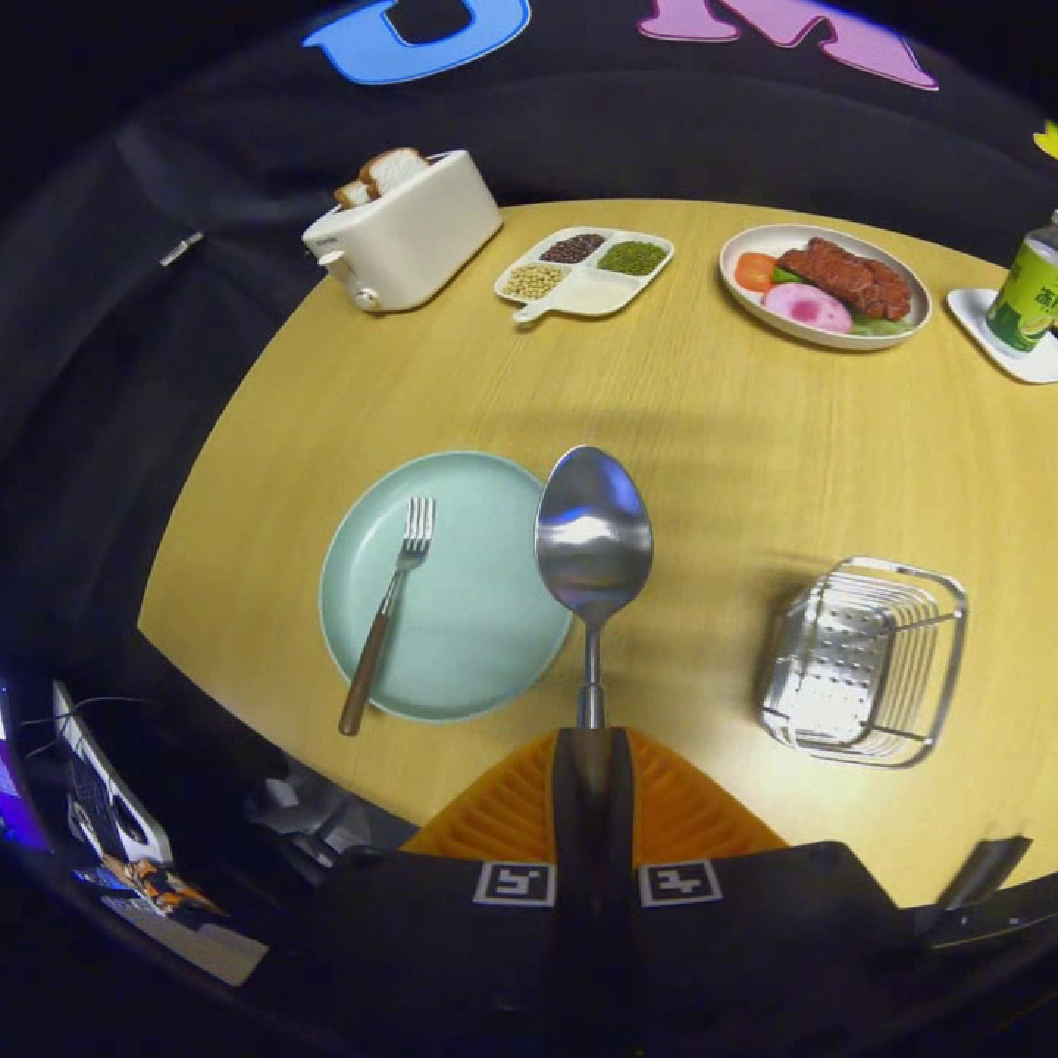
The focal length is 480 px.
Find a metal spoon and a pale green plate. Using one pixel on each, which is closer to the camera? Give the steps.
Metal spoon: pixel (589, 523), depth ≈ 16.7 cm
Pale green plate: pixel (478, 622), depth ≈ 31.2 cm
Compare the depths: 16.7 < 31.2
Closer to the camera: metal spoon
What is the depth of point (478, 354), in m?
0.407
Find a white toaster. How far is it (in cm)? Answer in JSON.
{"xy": [393, 244], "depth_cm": 36.0}
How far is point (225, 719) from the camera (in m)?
0.671
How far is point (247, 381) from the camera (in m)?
0.492
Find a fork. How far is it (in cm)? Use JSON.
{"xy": [419, 512], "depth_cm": 34.5}
